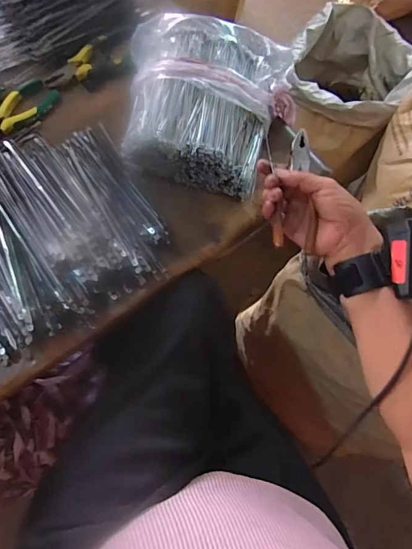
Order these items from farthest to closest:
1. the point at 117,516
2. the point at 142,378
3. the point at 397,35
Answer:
the point at 397,35 > the point at 142,378 > the point at 117,516

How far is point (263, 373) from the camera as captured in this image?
0.885 meters

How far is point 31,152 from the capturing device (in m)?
0.491

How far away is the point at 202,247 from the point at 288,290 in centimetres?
21.8

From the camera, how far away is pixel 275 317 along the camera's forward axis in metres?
0.698

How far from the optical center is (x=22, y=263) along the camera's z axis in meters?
0.430

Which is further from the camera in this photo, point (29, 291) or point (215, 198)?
point (215, 198)

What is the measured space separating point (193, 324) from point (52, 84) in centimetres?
39.5

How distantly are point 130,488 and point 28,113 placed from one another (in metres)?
0.483

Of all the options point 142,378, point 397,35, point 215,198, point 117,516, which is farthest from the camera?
point 397,35

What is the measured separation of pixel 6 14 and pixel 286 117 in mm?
416

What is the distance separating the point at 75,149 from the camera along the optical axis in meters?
0.493

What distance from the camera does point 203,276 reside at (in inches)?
19.30

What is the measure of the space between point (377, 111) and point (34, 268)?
71.0 cm

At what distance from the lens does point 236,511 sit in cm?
39.6

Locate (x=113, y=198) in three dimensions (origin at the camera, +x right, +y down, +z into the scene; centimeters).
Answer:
(-11.5, -9.5, 47.1)

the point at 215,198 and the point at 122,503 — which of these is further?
the point at 215,198

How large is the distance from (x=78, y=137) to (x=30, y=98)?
0.380 ft

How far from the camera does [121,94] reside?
21.35 inches

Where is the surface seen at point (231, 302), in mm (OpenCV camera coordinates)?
(72, 80, 1143)

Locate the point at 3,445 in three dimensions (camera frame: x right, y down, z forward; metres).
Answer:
(-0.442, 0.371, 0.846)

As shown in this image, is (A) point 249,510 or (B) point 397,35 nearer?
(A) point 249,510

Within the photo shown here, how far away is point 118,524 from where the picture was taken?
383mm
